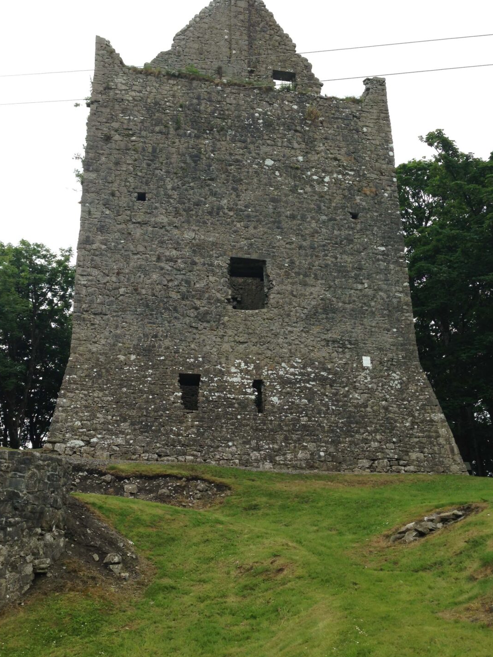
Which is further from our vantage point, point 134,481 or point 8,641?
point 134,481

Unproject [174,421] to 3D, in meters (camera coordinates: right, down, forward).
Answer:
(-1.69, 2.19, 16.85)

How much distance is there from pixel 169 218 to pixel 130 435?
589 cm

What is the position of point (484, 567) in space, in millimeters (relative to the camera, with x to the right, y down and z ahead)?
(3350, 3356, 10153)

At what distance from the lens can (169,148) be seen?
1957cm

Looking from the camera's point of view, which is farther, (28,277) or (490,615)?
(28,277)

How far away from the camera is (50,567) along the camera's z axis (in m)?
10.5

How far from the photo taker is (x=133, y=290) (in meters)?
18.0

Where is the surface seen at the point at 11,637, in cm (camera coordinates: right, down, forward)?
(-304, 400, 930)

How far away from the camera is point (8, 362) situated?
24451 millimetres

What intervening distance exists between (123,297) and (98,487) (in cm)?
494

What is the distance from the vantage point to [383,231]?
20.5 metres

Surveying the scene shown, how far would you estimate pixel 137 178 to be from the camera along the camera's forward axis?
19064 millimetres

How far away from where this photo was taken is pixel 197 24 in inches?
853

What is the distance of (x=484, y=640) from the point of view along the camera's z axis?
824 cm

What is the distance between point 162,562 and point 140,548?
522 mm

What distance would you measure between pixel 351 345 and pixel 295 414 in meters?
2.62

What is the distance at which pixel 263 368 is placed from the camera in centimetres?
1804

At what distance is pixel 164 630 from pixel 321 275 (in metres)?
11.6

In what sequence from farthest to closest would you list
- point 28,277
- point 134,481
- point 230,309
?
point 28,277
point 230,309
point 134,481

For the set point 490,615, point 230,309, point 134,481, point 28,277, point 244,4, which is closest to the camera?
point 490,615

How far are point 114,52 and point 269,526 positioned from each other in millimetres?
13961

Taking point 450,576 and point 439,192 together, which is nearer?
point 450,576
